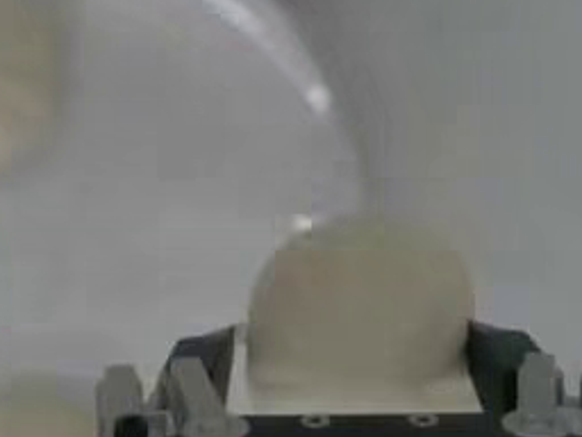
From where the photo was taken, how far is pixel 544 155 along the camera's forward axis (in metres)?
0.399

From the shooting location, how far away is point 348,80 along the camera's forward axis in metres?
0.360

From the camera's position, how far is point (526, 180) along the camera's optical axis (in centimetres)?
39.8

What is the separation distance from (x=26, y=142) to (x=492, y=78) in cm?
23.0

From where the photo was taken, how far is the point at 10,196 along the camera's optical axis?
316mm

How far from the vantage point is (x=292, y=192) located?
345 millimetres

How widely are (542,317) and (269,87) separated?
0.202 meters

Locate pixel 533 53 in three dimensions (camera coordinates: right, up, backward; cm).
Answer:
(12.9, 8.8, -39.0)

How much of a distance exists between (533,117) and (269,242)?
0.160 metres

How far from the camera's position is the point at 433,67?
37.3 cm

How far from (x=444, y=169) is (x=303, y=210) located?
8.3 centimetres

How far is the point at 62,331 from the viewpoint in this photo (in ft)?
1.084

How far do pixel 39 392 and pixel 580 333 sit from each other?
285 millimetres

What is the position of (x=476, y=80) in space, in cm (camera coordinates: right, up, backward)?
(9.6, 7.1, -38.2)

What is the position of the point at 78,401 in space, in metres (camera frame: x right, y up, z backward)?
(-0.093, -0.080, -0.336)

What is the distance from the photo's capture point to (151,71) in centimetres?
32.3

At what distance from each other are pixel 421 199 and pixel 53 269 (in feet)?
0.588

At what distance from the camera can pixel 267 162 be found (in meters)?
0.340
